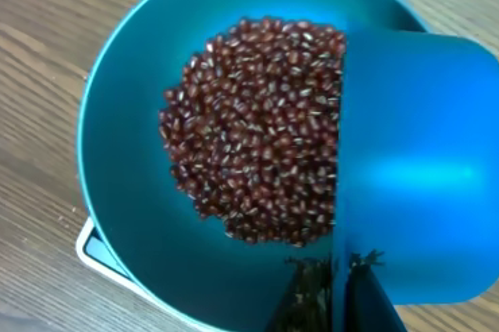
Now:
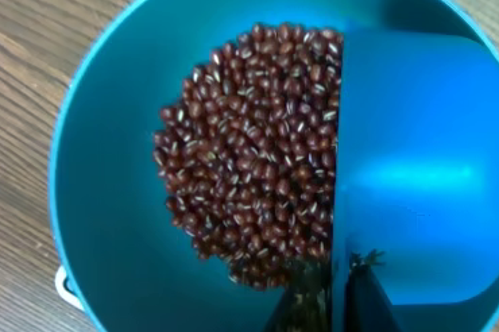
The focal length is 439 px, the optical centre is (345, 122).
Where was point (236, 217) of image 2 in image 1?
[230, 181]
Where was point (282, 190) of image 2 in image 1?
[267, 156]
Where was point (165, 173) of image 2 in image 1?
[169, 145]
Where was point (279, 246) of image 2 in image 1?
[267, 205]
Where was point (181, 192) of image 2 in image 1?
[183, 161]
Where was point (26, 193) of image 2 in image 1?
[49, 173]
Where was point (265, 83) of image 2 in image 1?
[251, 67]
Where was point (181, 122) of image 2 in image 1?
[181, 101]
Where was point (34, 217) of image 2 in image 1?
[56, 194]
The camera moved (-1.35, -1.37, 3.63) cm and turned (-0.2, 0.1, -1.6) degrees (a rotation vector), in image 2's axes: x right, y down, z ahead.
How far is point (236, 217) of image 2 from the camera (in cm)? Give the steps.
In image 1: (230, 181)
Lens distortion: small
Corrected for the turn = (230, 181) rotated by (0.2, -0.1, 1.6) degrees = (228, 176)
Disparity in y = 176 - 217 = -41 px
Pixels from centre = 176 - 122 = 54 px
Depth = (focal length × move down - pixels from centre × move ahead) / disparity = (439 × (-1.37) - 54 × 3.63) / (-41) = (-601.43 - 196.02) / (-41) = -797.45 / (-41) = 19.5 cm
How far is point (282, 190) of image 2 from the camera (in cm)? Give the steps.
In image 1: (267, 156)
Lens distortion: small
Corrected for the turn = (267, 156) rotated by (0.2, -0.1, 1.6) degrees = (265, 152)
Disparity in y = 152 - 190 = -38 px
Pixels from centre = 152 - 122 = 30 px
Depth = (focal length × move down - pixels from centre × move ahead) / disparity = (439 × (-1.37) - 30 × 3.63) / (-38) = (-601.43 - 108.9) / (-38) = -710.33 / (-38) = 18.7 cm
